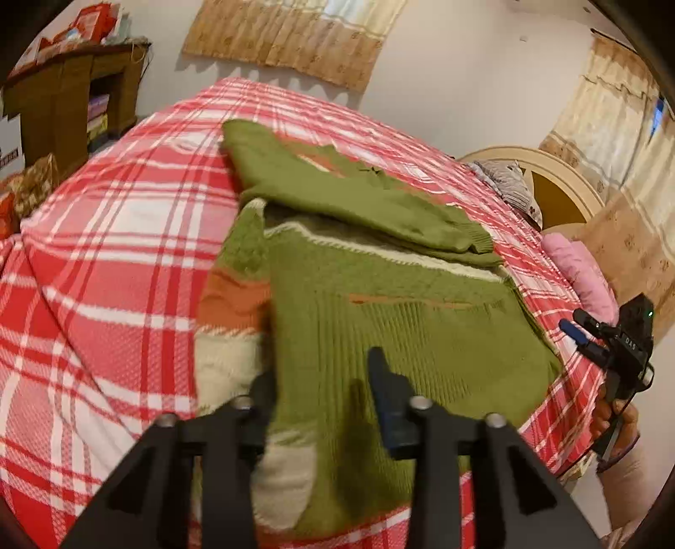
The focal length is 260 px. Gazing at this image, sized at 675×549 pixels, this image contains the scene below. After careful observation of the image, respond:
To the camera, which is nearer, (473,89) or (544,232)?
(544,232)

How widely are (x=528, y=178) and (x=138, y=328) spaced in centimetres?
185.9

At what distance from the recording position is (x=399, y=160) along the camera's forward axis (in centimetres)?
56.2

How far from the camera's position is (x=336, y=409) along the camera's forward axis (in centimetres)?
11.3

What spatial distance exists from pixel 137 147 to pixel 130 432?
0.957ft

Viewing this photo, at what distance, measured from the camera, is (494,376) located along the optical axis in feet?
0.571

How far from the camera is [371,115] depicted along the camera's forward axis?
1.775m

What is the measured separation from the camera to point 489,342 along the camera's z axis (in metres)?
0.201

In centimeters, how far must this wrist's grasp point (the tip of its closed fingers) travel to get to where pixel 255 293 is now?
4.9

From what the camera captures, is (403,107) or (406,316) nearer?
(406,316)

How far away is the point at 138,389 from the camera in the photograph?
83 millimetres

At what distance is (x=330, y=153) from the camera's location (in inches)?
13.34

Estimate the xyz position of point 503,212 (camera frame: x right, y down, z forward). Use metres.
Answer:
(0.694, -0.294, 0.825)

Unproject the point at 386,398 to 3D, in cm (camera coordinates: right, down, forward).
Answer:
(2.1, 4.0, 8.5)

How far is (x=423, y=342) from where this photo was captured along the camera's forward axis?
16.7 centimetres

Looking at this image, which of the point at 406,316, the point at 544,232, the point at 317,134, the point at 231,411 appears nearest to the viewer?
the point at 231,411

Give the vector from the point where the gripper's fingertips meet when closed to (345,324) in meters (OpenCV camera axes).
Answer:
(0.010, -0.013, 0.016)

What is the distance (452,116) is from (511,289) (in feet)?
7.496

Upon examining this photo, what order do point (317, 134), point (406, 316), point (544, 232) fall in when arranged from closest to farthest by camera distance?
point (406, 316) → point (317, 134) → point (544, 232)

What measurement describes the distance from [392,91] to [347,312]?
2.212m

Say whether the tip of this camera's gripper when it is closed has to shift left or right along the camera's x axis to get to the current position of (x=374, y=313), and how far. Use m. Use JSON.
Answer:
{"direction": "right", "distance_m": 0.030}

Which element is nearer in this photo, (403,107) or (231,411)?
(231,411)

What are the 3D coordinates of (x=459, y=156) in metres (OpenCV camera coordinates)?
(1.067, -1.064, 1.732)

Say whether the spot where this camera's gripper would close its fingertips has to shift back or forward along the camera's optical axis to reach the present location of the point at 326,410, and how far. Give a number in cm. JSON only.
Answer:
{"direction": "back", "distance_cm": 2.1}

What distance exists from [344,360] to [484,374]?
127 mm

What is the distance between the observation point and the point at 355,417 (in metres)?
0.114

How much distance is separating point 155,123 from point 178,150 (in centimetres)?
16.4
